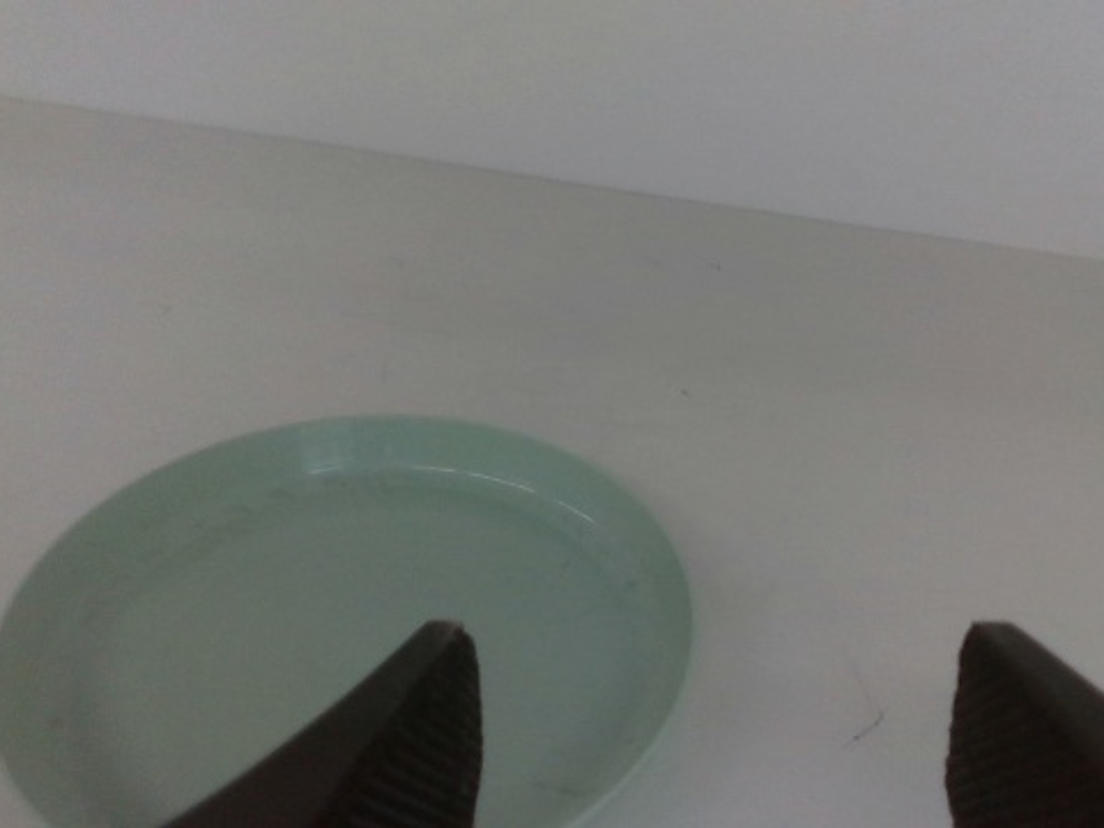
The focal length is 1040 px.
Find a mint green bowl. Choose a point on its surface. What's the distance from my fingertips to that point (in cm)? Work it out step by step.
Where the fingertips would meet: at (727, 689), depth ≈ 11.9 cm
Mint green bowl: at (327, 610), depth ≈ 31.8 cm
Ahead = object depth − fingertip depth = 31.8 − 11.9 = 19.9 cm
Right of the fingertips ≈ -11.1 cm
Down from the fingertips ≈ 2.9 cm
Total distance = √(ahead² + right² + down²) = √(19.9² + (-11.1)² + 2.9²) = 23.0 cm
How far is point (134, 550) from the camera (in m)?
0.323
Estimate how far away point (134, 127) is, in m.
0.619
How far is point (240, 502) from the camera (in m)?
0.349
